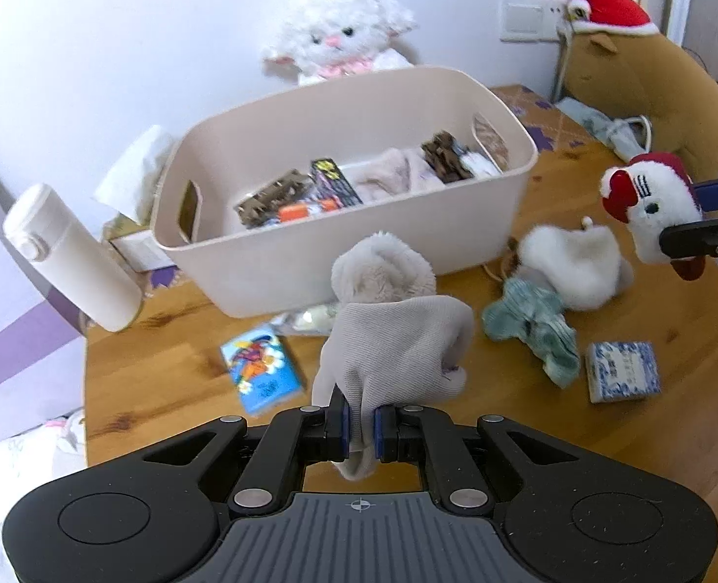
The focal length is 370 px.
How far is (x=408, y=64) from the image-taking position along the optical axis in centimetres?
34.2

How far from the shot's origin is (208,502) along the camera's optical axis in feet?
0.190

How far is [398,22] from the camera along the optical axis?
0.307 metres

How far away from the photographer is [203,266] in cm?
23.7

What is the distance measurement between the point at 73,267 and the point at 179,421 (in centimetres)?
17.5

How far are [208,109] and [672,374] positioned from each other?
58.2cm

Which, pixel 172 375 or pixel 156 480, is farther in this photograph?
pixel 172 375

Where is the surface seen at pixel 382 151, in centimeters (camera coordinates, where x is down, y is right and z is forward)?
(-15.2, 2.5, 38.7)

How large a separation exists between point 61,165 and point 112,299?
251 mm

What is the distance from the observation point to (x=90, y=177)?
41.2cm

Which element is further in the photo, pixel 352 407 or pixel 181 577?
pixel 352 407

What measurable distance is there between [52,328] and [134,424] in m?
0.355

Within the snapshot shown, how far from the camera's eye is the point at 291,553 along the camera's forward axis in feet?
0.156

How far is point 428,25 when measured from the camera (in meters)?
0.398

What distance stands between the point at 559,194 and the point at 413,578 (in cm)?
42.1

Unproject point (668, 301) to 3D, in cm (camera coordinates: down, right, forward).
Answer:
(0.1, 30.5, 27.6)

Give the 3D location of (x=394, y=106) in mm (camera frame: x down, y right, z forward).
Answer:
(-190, 37, 351)

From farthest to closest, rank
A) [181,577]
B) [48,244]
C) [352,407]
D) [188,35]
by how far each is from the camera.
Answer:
[188,35] > [48,244] > [352,407] > [181,577]

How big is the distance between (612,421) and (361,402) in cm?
23.9

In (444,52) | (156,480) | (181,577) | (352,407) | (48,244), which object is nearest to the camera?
(181,577)

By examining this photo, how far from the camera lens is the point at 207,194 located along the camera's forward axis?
0.344m

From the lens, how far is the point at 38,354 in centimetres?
48.5
